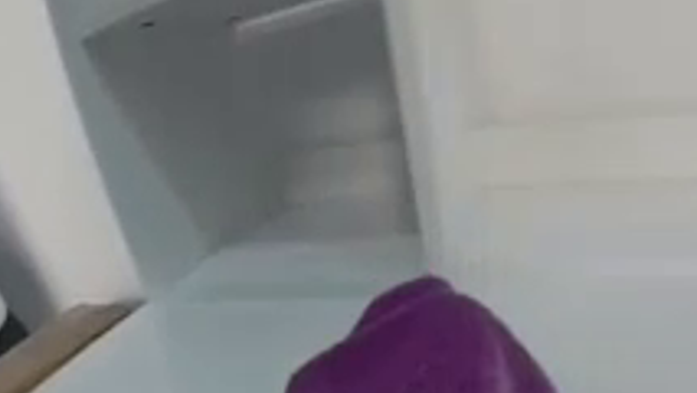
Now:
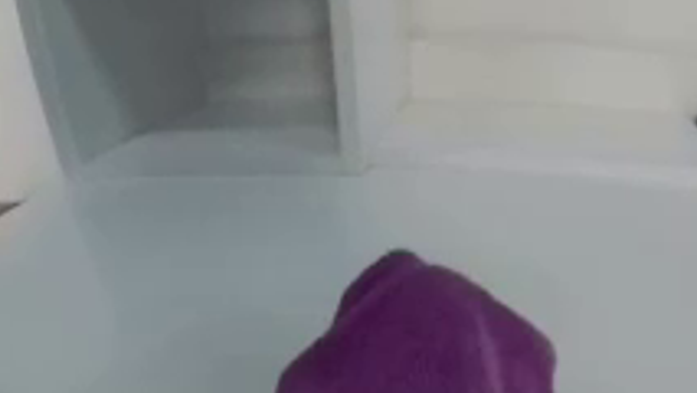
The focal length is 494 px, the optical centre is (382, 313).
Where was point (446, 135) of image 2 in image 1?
[534, 236]
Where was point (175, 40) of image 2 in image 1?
[246, 148]
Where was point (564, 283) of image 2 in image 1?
out of view
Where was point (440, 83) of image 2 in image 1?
[518, 169]
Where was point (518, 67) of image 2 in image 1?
[598, 144]
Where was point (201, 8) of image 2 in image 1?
[269, 112]
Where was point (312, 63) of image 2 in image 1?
[385, 159]
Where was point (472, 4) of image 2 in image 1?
[543, 84]
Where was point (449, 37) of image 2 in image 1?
[523, 120]
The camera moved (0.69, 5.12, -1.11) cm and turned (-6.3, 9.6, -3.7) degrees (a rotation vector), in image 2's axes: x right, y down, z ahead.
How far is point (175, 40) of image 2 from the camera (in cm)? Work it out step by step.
Match in image 1: (246, 148)
Lens distortion: too large to triangulate
Depth by eye ≈ 50.4 cm
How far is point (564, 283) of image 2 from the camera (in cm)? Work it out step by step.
Match in image 1: out of view, so can't triangulate
Depth by eye ≈ 23.7 cm
